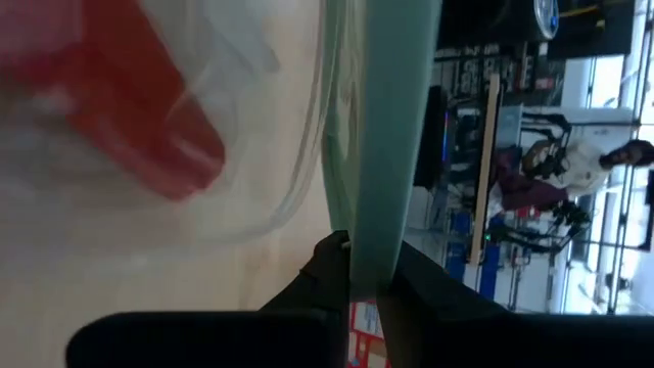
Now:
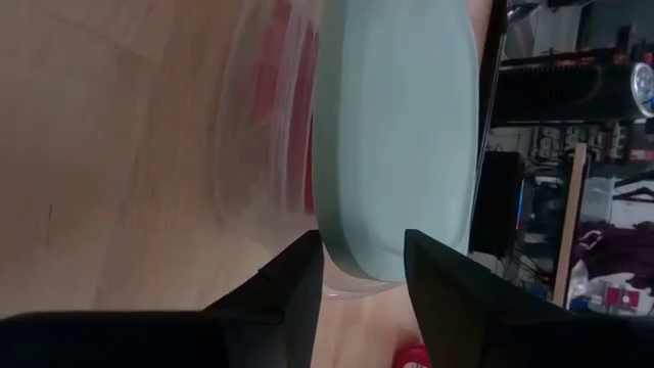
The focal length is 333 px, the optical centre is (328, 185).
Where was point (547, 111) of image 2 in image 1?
[462, 37]
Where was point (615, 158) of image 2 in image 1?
[524, 88]
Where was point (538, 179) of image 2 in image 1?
[460, 112]
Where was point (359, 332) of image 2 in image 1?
[270, 272]
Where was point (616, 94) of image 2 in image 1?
[523, 15]
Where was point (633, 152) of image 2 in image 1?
[538, 82]
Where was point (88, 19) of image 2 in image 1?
out of view
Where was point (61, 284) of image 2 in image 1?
out of view
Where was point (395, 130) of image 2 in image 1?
out of view
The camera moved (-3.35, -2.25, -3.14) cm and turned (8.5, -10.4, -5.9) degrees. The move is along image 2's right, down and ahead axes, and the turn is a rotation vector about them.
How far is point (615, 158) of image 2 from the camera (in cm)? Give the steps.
In image 1: (524, 88)
Lens distortion: small
With the camera's turn undone = (524, 88) rotated by (-8.5, 10.4, 5.9) degrees = (616, 156)
Parallax in y = 156 - 158 = -2 px, too small to triangulate
Estimated depth ~ 277.9 cm
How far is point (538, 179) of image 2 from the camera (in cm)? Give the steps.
In image 1: (460, 112)
Lens distortion: small
With the camera's turn undone = (460, 112) rotated by (-8.5, 10.4, 5.9) degrees = (538, 176)
Parallax in y = 176 - 179 = -3 px, too small to triangulate
Estimated depth ~ 266.9 cm
